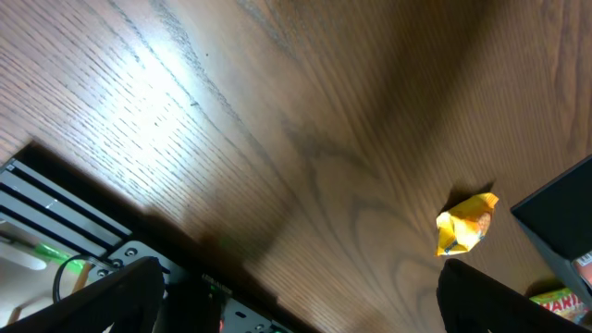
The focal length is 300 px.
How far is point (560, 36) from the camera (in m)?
0.256
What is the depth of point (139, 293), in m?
0.083
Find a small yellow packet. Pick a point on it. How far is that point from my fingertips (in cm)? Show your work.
Where the fingertips would meet: at (294, 273), depth ≈ 9.5 cm
Small yellow packet: at (463, 222), depth ≈ 32.7 cm
Ahead = object depth − fingertip depth = 32.7 − 9.5 = 23.2 cm
Right of the fingertips ≈ 18.3 cm
Down from the fingertips ≈ 2.7 cm
Straight-line distance = √(ahead² + right² + down²) = √(23.2² + 18.3² + 2.7²) = 29.7 cm
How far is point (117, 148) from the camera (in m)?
0.242
